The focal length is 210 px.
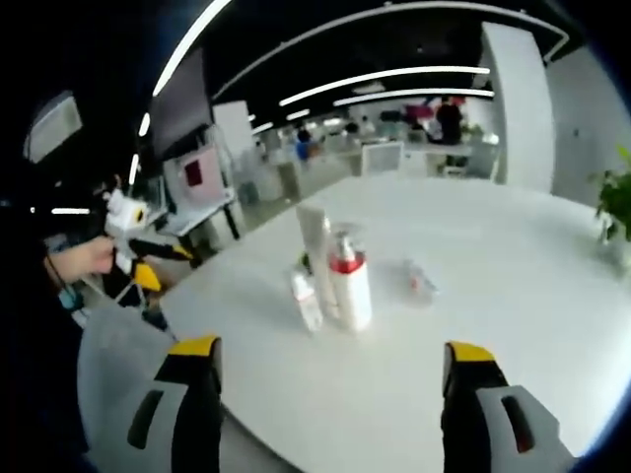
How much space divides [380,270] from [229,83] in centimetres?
445.6

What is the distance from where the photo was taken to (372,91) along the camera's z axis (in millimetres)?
3890

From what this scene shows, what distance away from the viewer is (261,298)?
0.415 metres

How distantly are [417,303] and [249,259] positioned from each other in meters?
0.456

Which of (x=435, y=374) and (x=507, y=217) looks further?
(x=507, y=217)

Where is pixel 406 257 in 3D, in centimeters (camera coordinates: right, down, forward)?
(17.2, 2.4, 43.6)

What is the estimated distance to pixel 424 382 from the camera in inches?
7.94

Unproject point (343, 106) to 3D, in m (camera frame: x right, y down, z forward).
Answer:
(0.384, -3.455, 4.322)

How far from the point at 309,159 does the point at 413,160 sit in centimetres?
145.6

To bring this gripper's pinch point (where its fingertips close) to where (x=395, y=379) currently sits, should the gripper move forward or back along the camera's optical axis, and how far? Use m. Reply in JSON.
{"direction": "forward", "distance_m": 0.090}

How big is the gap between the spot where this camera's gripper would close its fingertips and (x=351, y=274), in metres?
0.118

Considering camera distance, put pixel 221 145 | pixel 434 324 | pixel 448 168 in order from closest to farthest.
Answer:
pixel 434 324 < pixel 448 168 < pixel 221 145

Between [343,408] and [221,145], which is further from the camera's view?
[221,145]

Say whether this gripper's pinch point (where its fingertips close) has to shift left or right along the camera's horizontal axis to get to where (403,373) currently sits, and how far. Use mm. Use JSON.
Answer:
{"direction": "right", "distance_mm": 86}

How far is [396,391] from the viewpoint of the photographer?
0.203 metres

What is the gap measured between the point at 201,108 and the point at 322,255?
65.0cm

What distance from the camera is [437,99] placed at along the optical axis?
344.1 cm

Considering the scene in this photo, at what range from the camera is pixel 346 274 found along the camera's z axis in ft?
0.794

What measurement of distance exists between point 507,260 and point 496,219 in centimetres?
23.2

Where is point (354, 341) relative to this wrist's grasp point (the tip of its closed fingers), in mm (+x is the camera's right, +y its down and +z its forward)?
(28, 85, 159)

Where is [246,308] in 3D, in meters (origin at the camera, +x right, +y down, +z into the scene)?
(-0.165, 0.126, 0.392)

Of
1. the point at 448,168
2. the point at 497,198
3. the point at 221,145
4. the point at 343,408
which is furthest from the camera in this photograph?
the point at 221,145

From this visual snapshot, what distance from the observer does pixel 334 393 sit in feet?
0.716

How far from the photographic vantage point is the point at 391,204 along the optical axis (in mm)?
717

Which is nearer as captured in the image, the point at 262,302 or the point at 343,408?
the point at 343,408

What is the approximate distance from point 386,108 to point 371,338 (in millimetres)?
5225

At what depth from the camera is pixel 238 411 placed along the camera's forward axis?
0.202 meters
